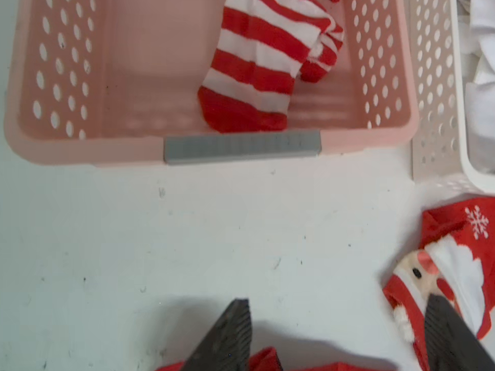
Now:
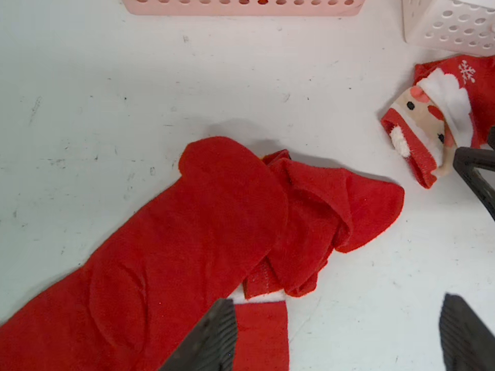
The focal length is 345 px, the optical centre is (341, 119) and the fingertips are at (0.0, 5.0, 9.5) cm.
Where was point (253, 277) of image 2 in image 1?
out of view
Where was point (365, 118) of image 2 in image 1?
[364, 282]
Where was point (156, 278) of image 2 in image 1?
out of view
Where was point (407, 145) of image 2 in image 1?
[411, 330]
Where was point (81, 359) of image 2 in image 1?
out of view
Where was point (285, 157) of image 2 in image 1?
out of view
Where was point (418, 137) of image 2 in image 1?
[424, 318]
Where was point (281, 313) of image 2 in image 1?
out of view
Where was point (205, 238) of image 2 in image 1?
out of view
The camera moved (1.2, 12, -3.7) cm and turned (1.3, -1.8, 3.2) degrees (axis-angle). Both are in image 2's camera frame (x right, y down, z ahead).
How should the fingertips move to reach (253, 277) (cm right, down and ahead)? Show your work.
Same point in image 1: out of view, so can't triangulate
Depth by eye ≈ 21.6 cm
Right of the camera ≈ -5.5 cm
Down from the camera ≈ 9.2 cm
From the fingertips = (right, down, depth) − fingertips = (-5.5, 9.2, 21.6) − (0.0, 5.0, 9.5) = (-5.5, 4.2, 12.1) cm
Between the fingers? no
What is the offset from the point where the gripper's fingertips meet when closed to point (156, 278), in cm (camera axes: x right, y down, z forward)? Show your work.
Same point in image 1: out of view, so can't triangulate
Depth by eye ≈ 21.1 cm
Right of the camera ≈ -11.3 cm
Down from the camera ≈ 9.1 cm
From the fingertips = (right, down, depth) − fingertips = (-11.3, 9.1, 21.1) − (0.0, 5.0, 9.5) = (-11.3, 4.1, 11.6) cm
Between the fingers? no
